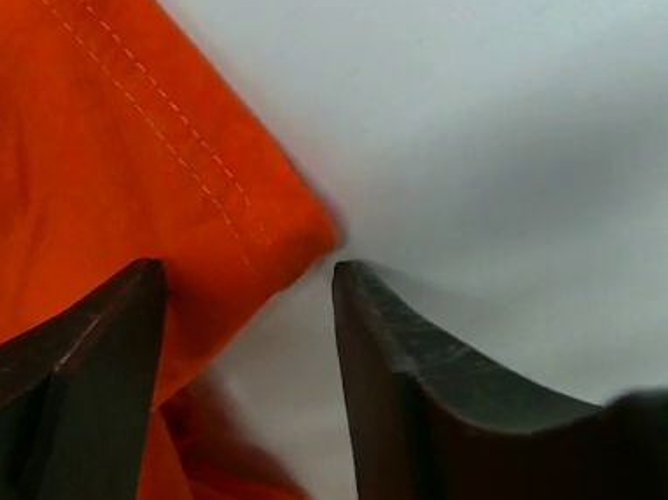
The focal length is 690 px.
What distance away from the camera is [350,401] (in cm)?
13.3

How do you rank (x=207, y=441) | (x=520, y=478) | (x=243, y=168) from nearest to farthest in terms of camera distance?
(x=520, y=478) < (x=243, y=168) < (x=207, y=441)

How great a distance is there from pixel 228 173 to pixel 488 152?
53 mm

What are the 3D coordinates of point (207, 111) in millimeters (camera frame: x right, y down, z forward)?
(-27, -29, 140)

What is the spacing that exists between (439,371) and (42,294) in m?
0.106

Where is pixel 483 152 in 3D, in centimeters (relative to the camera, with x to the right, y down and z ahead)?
(2.8, -1.8, 12.9)

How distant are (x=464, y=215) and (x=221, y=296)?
5.4 centimetres

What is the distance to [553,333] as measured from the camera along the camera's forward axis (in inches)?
5.56

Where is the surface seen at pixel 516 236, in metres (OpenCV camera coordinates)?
(0.035, -0.003, 0.134)

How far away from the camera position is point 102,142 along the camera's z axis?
0.145 metres

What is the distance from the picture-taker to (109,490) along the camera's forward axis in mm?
108

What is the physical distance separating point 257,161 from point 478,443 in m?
0.098

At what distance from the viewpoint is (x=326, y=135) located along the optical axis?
0.138 meters

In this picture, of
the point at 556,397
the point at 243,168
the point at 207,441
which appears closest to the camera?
the point at 556,397

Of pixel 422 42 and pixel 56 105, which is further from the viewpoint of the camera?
pixel 56 105

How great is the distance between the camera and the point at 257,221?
14.4 centimetres

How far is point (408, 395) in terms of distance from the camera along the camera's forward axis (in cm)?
8.1

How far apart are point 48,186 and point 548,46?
0.108 metres

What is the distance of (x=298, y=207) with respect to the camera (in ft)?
0.469

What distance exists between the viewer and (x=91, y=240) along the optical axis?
0.151 meters

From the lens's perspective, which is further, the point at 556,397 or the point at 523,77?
the point at 523,77

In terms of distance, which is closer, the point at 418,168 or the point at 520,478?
the point at 520,478

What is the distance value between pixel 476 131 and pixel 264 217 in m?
0.046
